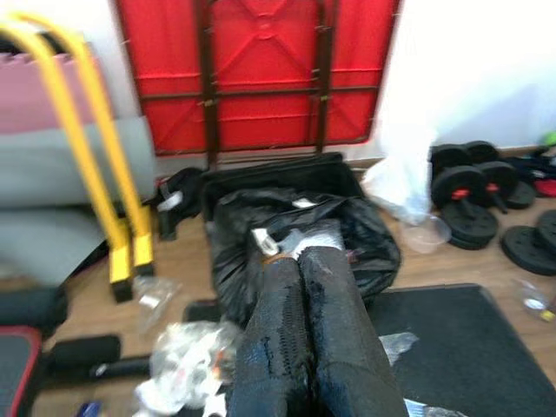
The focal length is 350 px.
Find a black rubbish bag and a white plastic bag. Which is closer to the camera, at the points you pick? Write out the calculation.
Black rubbish bag: at (246, 210), depth ≈ 104.1 cm
White plastic bag: at (396, 182), depth ≈ 130.4 cm
Compare the depths: 104.1 < 130.4
Answer: black rubbish bag
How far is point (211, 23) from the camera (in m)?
1.011
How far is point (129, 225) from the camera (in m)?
1.189
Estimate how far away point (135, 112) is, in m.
1.191
